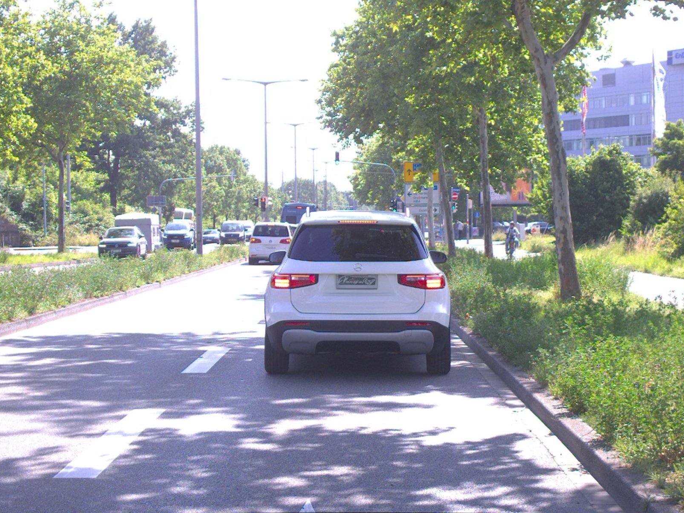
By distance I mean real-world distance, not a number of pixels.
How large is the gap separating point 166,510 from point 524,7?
17.9 m

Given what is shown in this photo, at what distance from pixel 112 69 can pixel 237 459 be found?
6229 cm

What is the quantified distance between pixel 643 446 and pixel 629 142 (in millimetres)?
62824

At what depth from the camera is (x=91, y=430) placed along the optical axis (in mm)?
10637

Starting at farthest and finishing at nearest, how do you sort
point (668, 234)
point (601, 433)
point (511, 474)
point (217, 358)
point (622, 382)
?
point (668, 234) > point (217, 358) > point (622, 382) > point (601, 433) > point (511, 474)

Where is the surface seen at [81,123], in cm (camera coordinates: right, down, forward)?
(-1212, -612, 6810)

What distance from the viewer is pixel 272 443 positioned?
1002 cm

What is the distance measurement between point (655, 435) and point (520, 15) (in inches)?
703

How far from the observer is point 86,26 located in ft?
231

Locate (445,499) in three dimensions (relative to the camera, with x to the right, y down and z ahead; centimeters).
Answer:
(57, 133, 805)

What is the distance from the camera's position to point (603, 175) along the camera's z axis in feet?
229

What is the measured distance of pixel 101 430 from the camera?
35.1ft

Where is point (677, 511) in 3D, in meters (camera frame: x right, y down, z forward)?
(1.63, 1.23, 7.09)

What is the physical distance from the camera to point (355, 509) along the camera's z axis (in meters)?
7.74

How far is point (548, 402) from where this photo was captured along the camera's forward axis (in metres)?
11.6

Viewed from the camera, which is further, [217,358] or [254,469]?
[217,358]

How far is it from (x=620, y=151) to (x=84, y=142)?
85.8 ft

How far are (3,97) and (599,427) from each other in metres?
46.4

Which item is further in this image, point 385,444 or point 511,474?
point 385,444

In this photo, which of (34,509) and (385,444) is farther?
(385,444)

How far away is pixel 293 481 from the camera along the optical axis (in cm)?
858

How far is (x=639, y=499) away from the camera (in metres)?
7.56

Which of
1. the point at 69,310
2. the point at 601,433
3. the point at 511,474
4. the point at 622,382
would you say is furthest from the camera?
the point at 69,310
